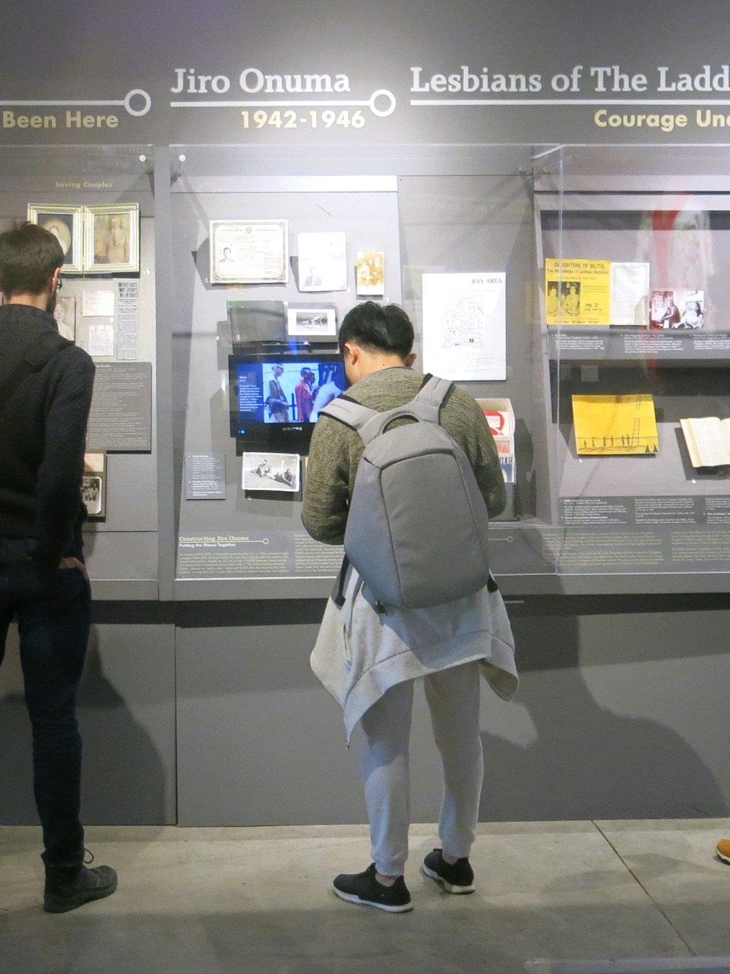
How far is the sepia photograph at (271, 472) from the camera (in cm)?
404.7
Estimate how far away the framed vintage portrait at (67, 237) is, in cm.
406.2
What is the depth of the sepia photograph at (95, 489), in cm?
400.0
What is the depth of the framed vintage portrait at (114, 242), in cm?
406.2
